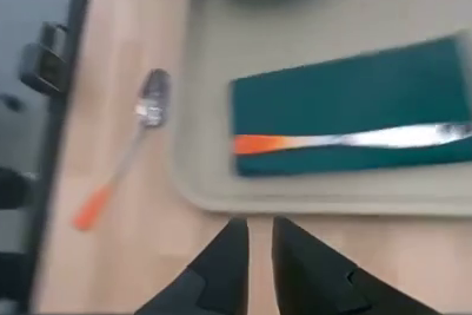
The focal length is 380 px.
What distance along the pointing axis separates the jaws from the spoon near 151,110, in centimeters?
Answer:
Approx. 34.9 centimeters.
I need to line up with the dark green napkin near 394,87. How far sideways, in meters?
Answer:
Looks like 0.160 meters to the right.
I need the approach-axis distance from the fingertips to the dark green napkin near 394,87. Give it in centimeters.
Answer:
29.8 centimeters in the pointing direction.
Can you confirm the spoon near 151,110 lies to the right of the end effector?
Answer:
no
